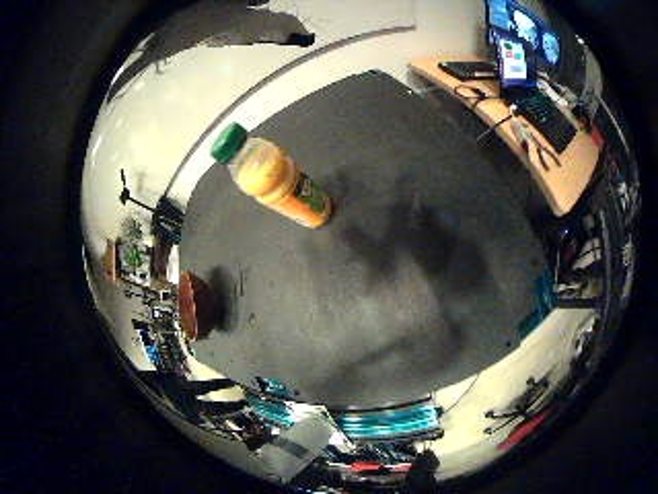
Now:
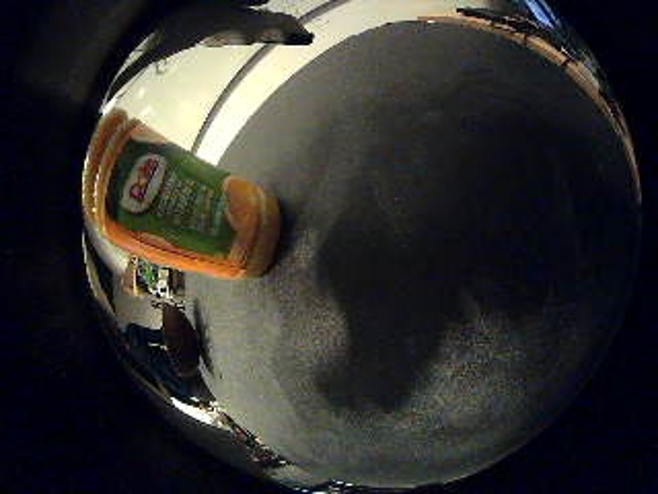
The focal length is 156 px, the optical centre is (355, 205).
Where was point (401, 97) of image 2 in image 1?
[377, 162]
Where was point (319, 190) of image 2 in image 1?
[345, 194]
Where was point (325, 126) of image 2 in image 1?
[344, 166]
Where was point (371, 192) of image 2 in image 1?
[364, 197]
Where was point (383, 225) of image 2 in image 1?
[367, 206]
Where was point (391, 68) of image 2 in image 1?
[376, 140]
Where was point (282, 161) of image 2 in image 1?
[320, 178]
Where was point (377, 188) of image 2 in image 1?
[366, 196]
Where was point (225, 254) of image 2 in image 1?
[319, 212]
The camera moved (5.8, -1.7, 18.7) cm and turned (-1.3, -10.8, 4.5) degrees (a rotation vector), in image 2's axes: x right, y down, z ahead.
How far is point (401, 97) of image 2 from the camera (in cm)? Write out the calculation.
Same point in image 1: (377, 162)
Lens distortion: too large to triangulate
Depth ≈ 9.8 cm
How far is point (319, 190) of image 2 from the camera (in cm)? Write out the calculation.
Same point in image 1: (345, 194)
Lens distortion: small
With the camera's turn undone = (345, 194) rotated by (1.3, 10.8, -4.5) degrees = (374, 190)
Shift in x = 374 − 319 = 55 px
Pixels from centre = 374 − 355 = 19 px
Depth = (focal length × move right − pixels from centre × move ahead) ÷ shift = (156 × 5.8 − 19 × 18.7) ÷ 55 = (904.8 − 355.3) ÷ 55 = 549.5 ÷ 55 = 10.0 cm
